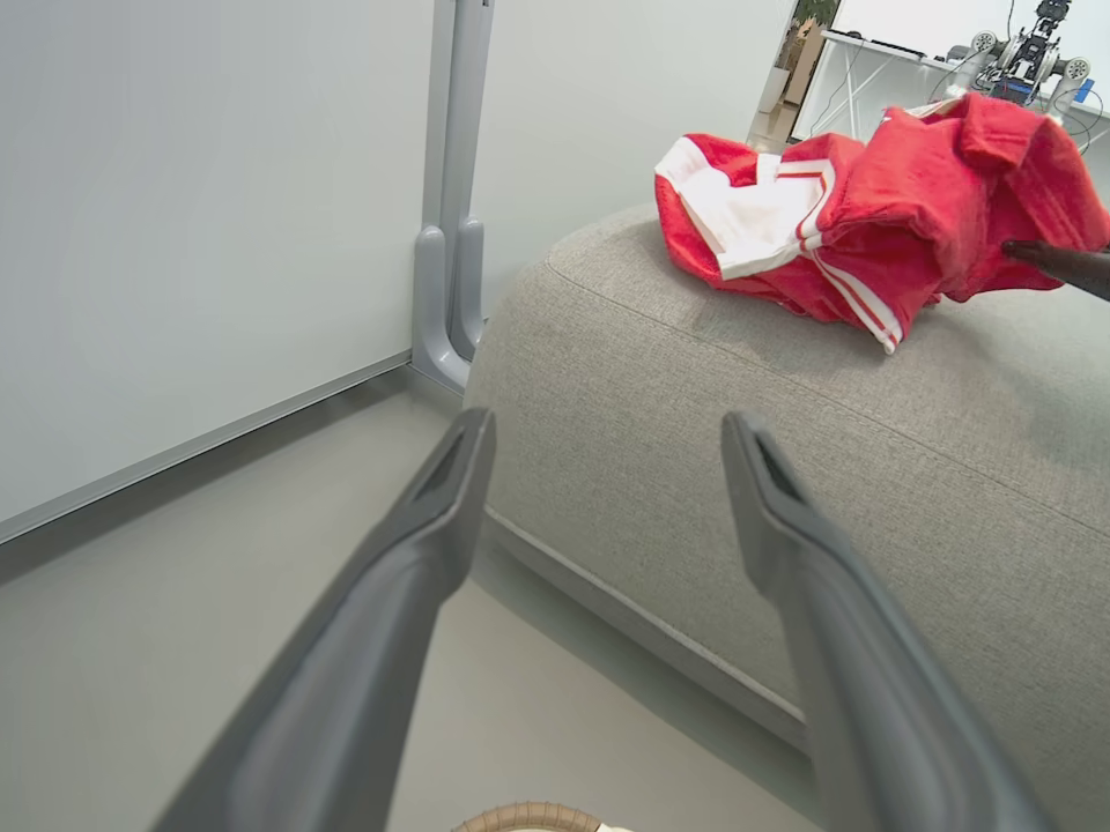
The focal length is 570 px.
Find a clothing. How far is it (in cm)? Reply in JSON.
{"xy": [845, 229], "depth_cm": 30.0}
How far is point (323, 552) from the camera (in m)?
0.53
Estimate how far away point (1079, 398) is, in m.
0.35
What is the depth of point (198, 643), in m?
0.44
